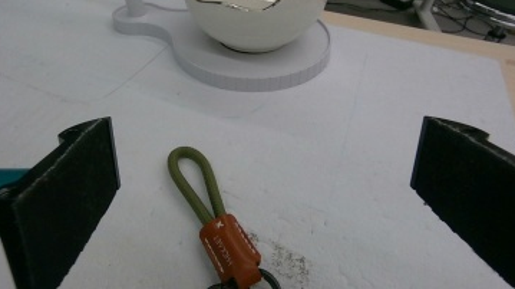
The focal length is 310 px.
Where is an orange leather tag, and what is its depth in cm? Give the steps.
Position in the image: (234, 255)
Endpoints: (212, 262), (252, 243)
Apparent size = √((252 - 212)² + (262 - 243)²) = 44 px
Actual size ≈ 2.3 cm
Depth = focal length · actual size / apparent size = 310 · 2.3 / 44 = 16.2 cm
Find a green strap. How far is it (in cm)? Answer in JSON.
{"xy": [182, 153], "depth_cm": 22.5}
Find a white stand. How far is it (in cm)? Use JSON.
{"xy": [423, 5], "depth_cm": 168.8}
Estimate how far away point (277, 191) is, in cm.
20.6
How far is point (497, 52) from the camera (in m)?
0.365
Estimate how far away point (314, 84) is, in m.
0.291
